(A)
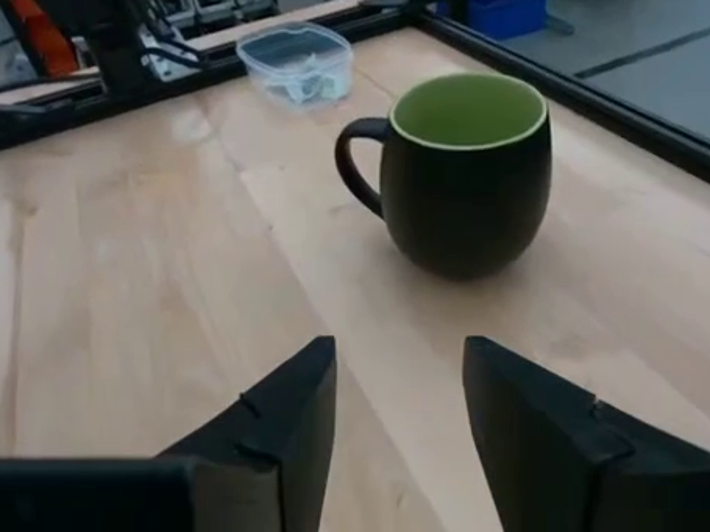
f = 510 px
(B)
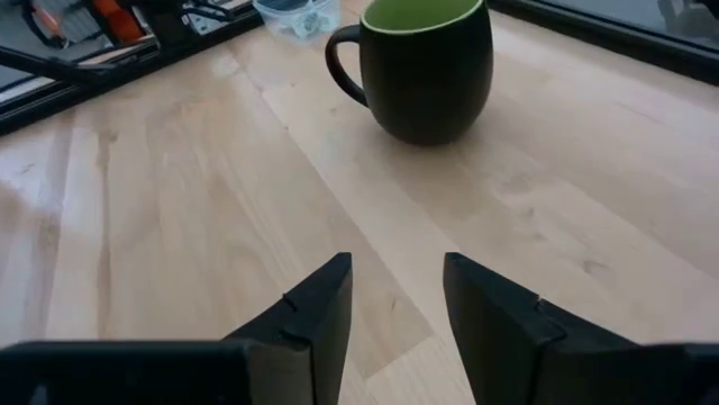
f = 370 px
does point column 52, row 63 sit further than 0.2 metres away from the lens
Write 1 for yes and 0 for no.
1
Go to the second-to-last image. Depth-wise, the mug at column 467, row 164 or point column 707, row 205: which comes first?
the mug at column 467, row 164
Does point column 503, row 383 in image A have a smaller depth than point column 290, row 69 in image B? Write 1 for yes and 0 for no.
1
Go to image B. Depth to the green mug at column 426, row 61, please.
0.238 metres
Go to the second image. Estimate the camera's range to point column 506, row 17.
0.429 metres
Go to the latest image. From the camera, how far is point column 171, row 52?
0.546 metres
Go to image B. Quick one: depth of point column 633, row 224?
0.225 metres
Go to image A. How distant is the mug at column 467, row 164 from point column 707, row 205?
0.215 metres
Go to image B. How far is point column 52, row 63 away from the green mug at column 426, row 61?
0.543 metres
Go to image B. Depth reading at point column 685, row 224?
0.218 metres
